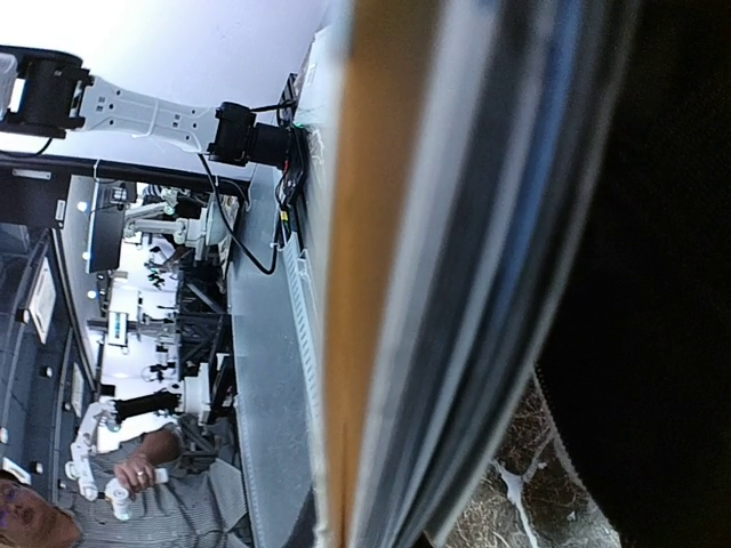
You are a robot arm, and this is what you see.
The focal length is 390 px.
Q: Find how much deeper the spot at (201, 80) is than the spot at (624, 335) in this image. Measure in cm. Round it.
A: 52 centimeters
Q: What's the z-distance of the spot at (313, 287) from the camera (cm)? Round it.
A: 44 centimeters
Q: Depth difference? the spot at (271, 421) vs. the spot at (624, 361). Measure in cm. Round it.
A: 42 centimeters
Q: depth of the spot at (617, 352)
Measure in cm. Round it.
A: 14 centimeters
Q: Tell me the distance between the spot at (313, 287) and the spot at (624, 361). Measure in cm. Round it.
A: 34 centimeters
Q: How far is the spot at (274, 508) from me, looking through this camera (cm)? Round it.
A: 52 centimeters
